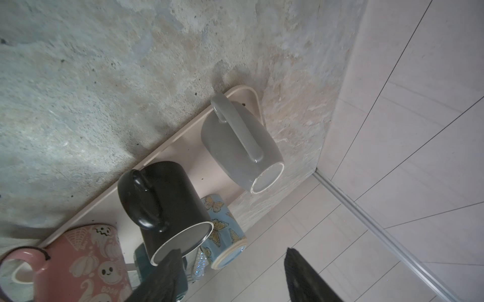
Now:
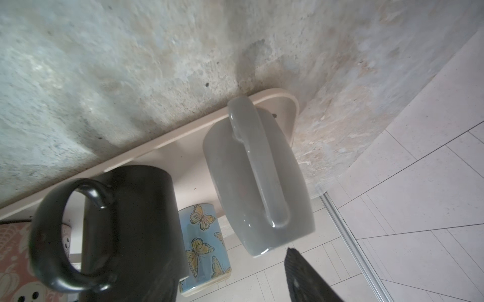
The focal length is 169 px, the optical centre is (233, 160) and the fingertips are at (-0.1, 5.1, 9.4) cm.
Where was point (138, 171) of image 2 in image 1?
[162, 165]
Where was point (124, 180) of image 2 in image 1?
[154, 173]
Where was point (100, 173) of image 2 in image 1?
[141, 167]
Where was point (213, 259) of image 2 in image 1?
[230, 230]
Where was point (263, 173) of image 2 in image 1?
[241, 132]
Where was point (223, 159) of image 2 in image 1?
[218, 141]
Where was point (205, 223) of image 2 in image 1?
[216, 207]
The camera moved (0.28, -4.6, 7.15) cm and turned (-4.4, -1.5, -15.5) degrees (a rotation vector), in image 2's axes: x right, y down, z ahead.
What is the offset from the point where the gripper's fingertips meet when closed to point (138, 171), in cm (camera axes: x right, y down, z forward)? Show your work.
Same point in image 1: (162, 165)
Lens distortion: small
Without the rotation = (162, 165) rotated by (4.4, 1.5, 15.5) degrees = (170, 134)
Shift in y = 134 - 171 = -37 px
Pixels from centre = 134 - 160 = -26 px
Depth = (focal length × move down - pixels from centre × move ahead) / shift = (169 × (-4.6) - (-26) × 7.15) / (-37) = (-777.4 - (-185.9)) / (-37) = -591.5 / (-37) = 16.0 cm
Right of the camera = (x - centre x) × depth / focal length = (138 - 233) × 16.0 / 169 = -9.0 cm
Down from the camera = (y - centre y) × depth / focal length = (171 - 160) × 16.0 / 169 = 1.0 cm
Offset = (right, down, depth) - fingertips = (-9.0, 1.0, 16.0) - (-0.1, 5.1, 9.4) = (-8.9, -4.1, 6.6) cm
Between the fingers? no
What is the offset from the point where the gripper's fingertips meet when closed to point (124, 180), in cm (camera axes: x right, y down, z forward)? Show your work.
Same point in image 1: (154, 173)
Lens distortion: small
Without the rotation = (154, 173) rotated by (4.4, 1.5, 15.5) degrees = (160, 139)
Shift in y = 139 - 180 = -41 px
Pixels from centre = 139 - 160 = -21 px
Depth = (focal length × move down - pixels from centre × move ahead) / shift = (169 × (-4.6) - (-21) × 7.15) / (-41) = (-777.4 - (-150.15)) / (-41) = -627.25 / (-41) = 15.3 cm
Right of the camera ≈ -9.9 cm
Down from the camera ≈ 1.6 cm
Offset = (right, down, depth) - fingertips = (-9.9, 1.6, 15.3) - (-0.1, 5.1, 9.4) = (-9.8, -3.5, 5.9) cm
Between the fingers? no
